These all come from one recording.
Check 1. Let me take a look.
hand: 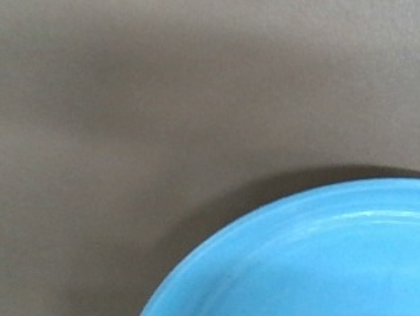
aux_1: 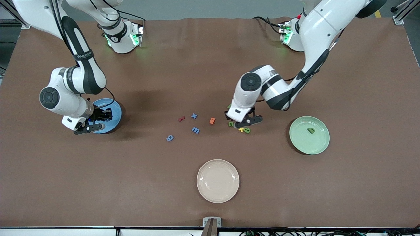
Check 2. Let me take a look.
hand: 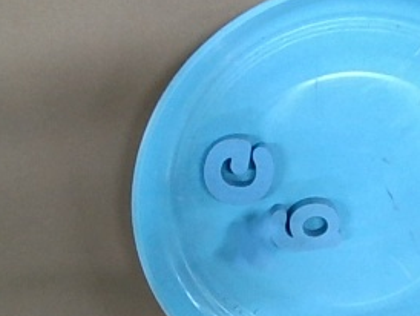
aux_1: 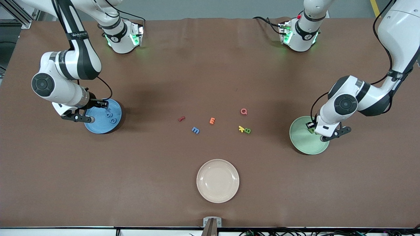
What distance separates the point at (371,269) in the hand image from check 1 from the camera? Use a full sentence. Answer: Along the camera's viewing axis, the point at (371,269) in the hand image from check 1 is 21.0 cm out.
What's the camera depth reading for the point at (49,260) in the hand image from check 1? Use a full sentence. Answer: Along the camera's viewing axis, the point at (49,260) in the hand image from check 1 is 23.5 cm out.
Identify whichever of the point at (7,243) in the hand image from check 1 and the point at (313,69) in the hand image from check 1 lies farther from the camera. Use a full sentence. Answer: Out of the point at (7,243) in the hand image from check 1 and the point at (313,69) in the hand image from check 1, the one further from the camera is the point at (7,243) in the hand image from check 1.
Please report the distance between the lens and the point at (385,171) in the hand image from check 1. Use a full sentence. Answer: Looking through the camera, the point at (385,171) in the hand image from check 1 is about 20.7 cm away.
